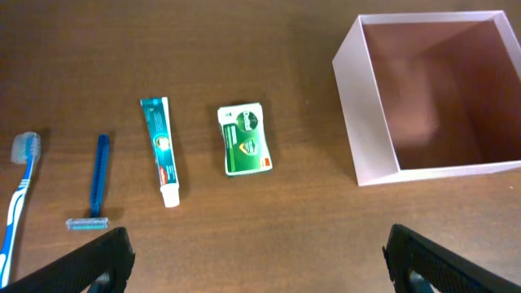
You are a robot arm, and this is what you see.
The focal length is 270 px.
(1) Horizontally in the image, is the blue toothbrush near x=24, y=153 on the left or the right of the green-and-white Dettol pack near x=241, y=118?
Solution: Left.
(2) Given a maximum jaw aperture of 0.02 m, is the green-and-white Dettol pack near x=241, y=118 too wide to be grasped between the jaws? Answer yes or no.
Solution: Yes.
